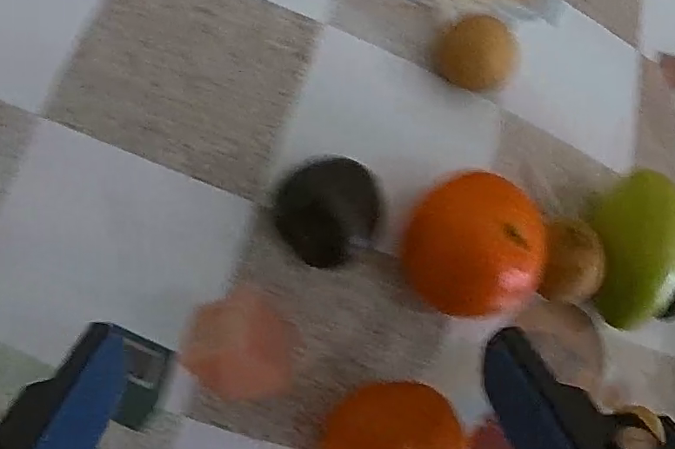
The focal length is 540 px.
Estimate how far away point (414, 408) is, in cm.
12.1
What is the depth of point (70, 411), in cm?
7.7
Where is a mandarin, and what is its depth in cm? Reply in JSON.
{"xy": [394, 448], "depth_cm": 11.5}
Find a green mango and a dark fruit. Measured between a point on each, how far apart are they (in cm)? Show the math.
Green mango: at (638, 248), depth: about 14.4 cm
Dark fruit: at (327, 210), depth: about 13.0 cm
Gap in the image plane: about 10.2 cm
Depth gap = 14.4 - 13.0 = 1.4 cm
Straight-line distance = sqrt(gap in the image plane^2 + depth gap^2) = sqrt(10.2^2 + 1.4^2) = 10.3 cm
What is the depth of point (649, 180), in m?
0.150
